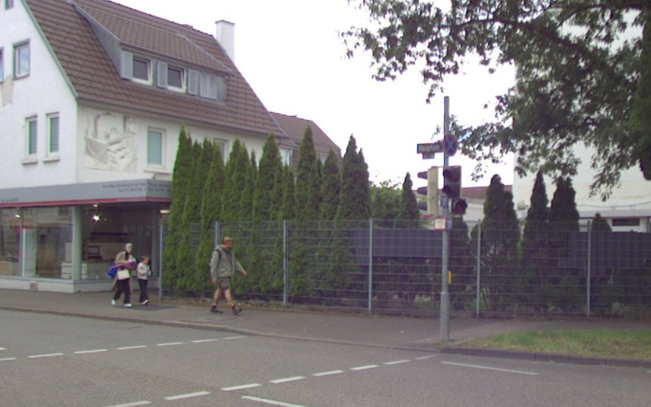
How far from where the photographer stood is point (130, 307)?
18281 mm

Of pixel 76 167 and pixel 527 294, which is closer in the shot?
pixel 527 294

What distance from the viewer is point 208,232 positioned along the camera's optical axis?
18.7m

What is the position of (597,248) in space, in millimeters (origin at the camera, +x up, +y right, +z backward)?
(-977, 6097, -14625)

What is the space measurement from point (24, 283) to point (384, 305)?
15.0 meters

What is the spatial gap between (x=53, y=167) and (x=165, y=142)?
154 inches

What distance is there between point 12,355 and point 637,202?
19742 millimetres

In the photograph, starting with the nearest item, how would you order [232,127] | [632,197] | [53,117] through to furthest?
[632,197] → [53,117] → [232,127]

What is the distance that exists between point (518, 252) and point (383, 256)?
3.09m

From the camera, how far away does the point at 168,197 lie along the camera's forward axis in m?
20.2

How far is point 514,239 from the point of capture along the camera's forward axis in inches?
592

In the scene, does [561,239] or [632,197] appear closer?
[561,239]

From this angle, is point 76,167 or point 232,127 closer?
point 76,167

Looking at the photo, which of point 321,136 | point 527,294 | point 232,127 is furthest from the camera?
point 321,136

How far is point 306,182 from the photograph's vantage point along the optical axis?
55.3 ft

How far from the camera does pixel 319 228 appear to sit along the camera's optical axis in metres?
16.6

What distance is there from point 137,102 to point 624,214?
17.7 metres

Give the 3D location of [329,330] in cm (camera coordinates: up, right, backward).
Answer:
(-246, 9, -1339)

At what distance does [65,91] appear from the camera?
2381 centimetres

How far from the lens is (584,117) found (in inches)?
567

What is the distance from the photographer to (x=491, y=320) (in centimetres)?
1468

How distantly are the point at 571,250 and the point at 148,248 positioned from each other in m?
16.1

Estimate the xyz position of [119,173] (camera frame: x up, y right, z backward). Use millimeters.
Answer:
(973, -7084, -24480)
